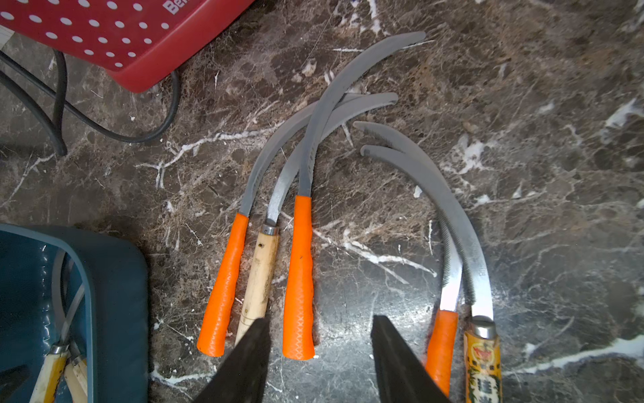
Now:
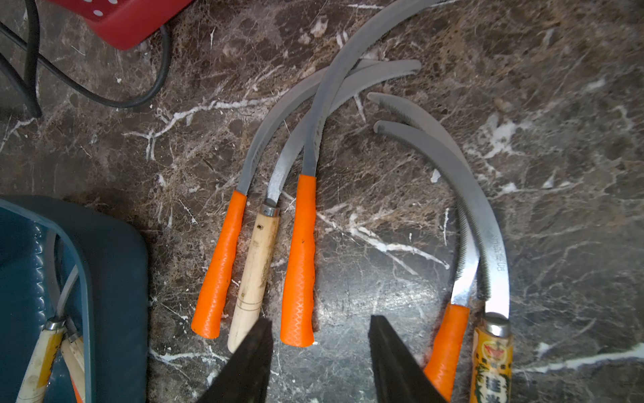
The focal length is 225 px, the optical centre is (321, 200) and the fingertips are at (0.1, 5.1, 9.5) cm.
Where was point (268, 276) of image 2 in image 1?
[270, 292]
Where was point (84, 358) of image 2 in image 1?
[87, 379]
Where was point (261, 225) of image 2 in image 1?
[262, 244]
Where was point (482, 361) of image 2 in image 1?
[473, 364]
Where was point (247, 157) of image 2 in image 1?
[248, 181]
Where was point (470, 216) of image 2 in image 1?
[450, 226]
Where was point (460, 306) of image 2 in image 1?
[449, 311]
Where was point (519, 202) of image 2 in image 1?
[493, 211]
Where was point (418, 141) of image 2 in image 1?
[400, 161]
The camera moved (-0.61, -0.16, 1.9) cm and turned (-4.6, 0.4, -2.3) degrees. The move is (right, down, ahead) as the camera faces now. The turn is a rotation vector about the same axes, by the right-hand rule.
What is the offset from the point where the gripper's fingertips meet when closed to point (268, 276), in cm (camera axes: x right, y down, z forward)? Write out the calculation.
Same point in image 1: (270, 292)
Lens distortion: small
Corrected for the turn = (270, 292) rotated by (4.6, -0.4, 2.3) degrees = (267, 270)
Disparity in y = 270 - 276 = -6 px, too small to triangulate
Estimated depth ≈ 22.9 cm
Right of the camera ≈ -5.3 cm
Down from the camera ≈ 7.2 cm
From the fingertips = (right, down, depth) - fingertips = (-5.3, 7.2, 22.9) - (0.1, 5.1, 9.5) = (-5.4, 2.1, 13.4) cm
Would the fingertips close on that exact spot? no
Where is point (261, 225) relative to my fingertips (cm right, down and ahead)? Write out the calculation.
Same point in image 1: (262, 244)
Lens distortion: small
Corrected for the turn = (262, 244) rotated by (4.6, -0.4, 2.3) degrees = (260, 223)
Disparity in y = 223 - 225 = -2 px, too small to triangulate
Estimated depth ≈ 20.2 cm
Right of the camera = (x - centre x) * depth / focal length = (261 - 321) * 20.2 / 225 = -5.4 cm
Down from the camera = (y - centre y) * depth / focal length = (225 - 200) * 20.2 / 225 = 2.2 cm
From the fingertips = (right, down, depth) - fingertips = (-5.4, 2.2, 20.2) - (0.1, 5.1, 9.5) = (-5.5, -2.9, 10.7) cm
Would the fingertips close on that exact spot? no
